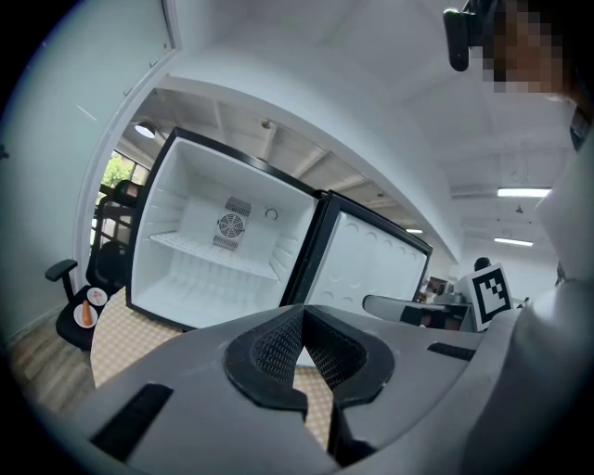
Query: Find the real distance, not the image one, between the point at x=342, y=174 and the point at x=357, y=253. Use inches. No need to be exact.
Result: roughly 151 inches
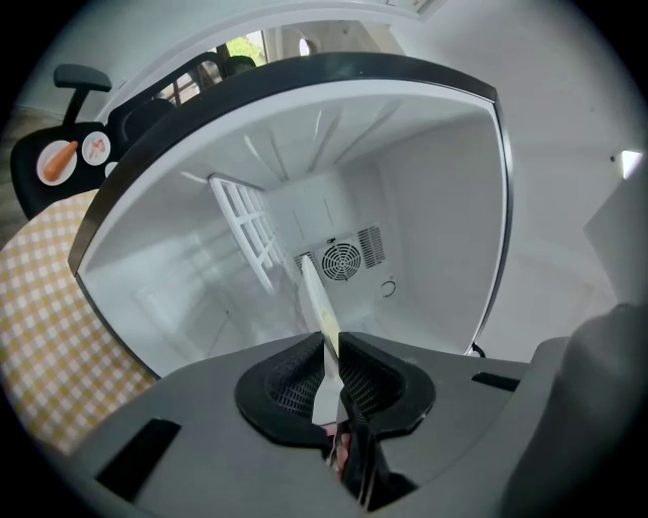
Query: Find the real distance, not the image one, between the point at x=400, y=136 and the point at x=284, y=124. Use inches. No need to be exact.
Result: roughly 5 inches
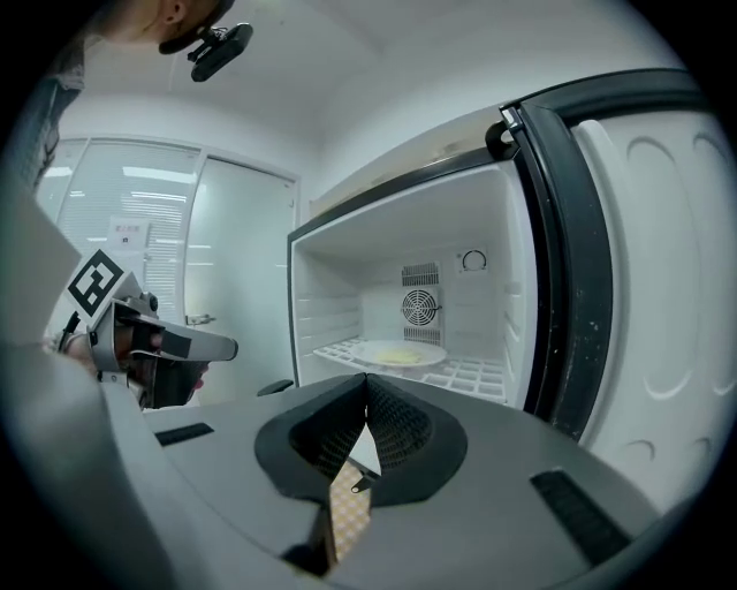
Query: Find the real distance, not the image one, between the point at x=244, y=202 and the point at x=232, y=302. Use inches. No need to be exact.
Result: roughly 33 inches
